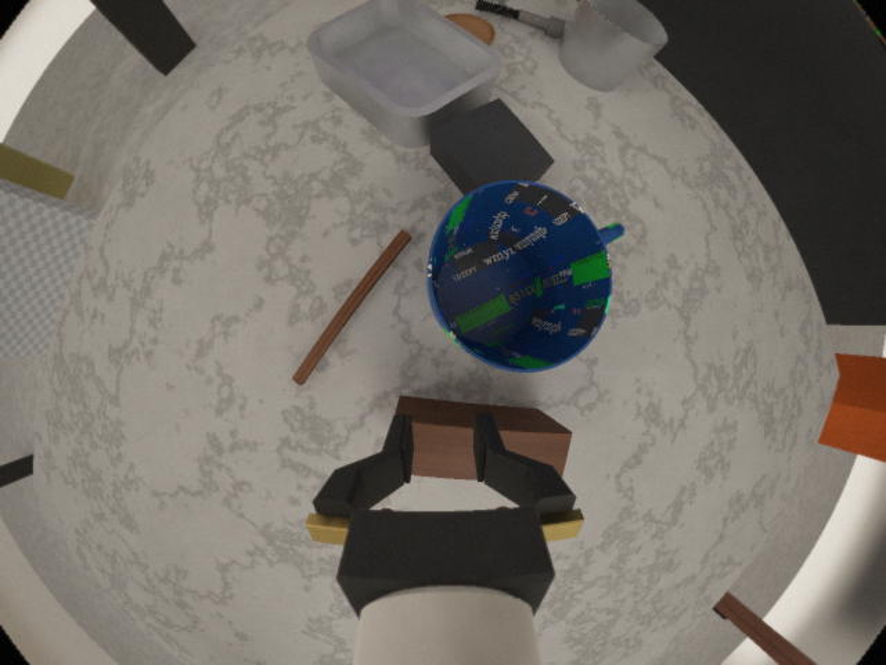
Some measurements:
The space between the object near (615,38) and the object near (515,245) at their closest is 172 millimeters.
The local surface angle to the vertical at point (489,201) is 1°.
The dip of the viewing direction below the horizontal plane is 86°.
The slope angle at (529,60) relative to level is 0°.
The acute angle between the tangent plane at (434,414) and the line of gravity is 0°.
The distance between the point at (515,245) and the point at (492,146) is 74 millimeters.
